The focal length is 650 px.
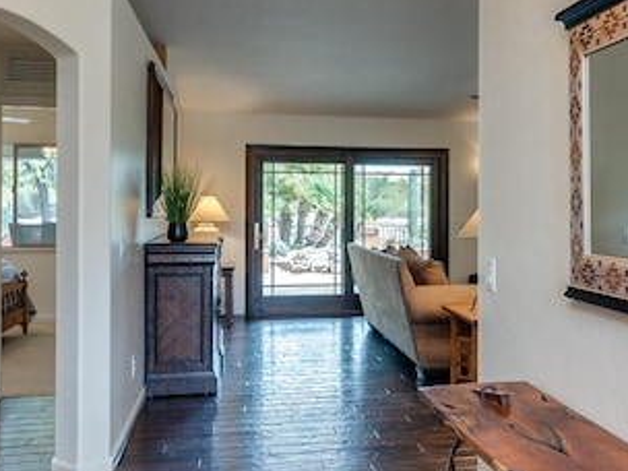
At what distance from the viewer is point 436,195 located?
27.7 ft

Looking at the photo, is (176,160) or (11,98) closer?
(11,98)

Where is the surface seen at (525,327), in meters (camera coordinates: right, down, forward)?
(0.72, 0.31, 2.13)

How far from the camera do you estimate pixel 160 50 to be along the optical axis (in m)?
6.20

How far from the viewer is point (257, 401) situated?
463 centimetres

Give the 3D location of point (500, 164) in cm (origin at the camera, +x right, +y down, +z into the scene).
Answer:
(69, -26, 231)

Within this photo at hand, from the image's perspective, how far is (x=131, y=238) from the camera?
4.19 m

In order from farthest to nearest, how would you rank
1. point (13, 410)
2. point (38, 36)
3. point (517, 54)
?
point (13, 410) > point (38, 36) > point (517, 54)

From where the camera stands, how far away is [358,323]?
25.0ft

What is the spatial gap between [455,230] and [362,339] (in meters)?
2.53

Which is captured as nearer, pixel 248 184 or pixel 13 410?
pixel 13 410

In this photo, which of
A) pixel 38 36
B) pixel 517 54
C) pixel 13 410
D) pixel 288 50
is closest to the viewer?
pixel 517 54

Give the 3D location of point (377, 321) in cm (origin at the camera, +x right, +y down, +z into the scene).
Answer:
(64, 82, 633)

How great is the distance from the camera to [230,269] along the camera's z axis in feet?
25.6

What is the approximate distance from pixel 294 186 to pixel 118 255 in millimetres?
4650

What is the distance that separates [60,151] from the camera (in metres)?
3.41

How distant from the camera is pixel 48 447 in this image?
12.8 feet

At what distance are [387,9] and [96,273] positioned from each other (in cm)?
341

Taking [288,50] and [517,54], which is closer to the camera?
[517,54]

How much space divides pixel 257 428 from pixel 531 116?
9.10 ft

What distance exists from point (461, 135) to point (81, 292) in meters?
6.16

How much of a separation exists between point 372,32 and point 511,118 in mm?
3939

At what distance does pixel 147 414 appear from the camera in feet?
14.6
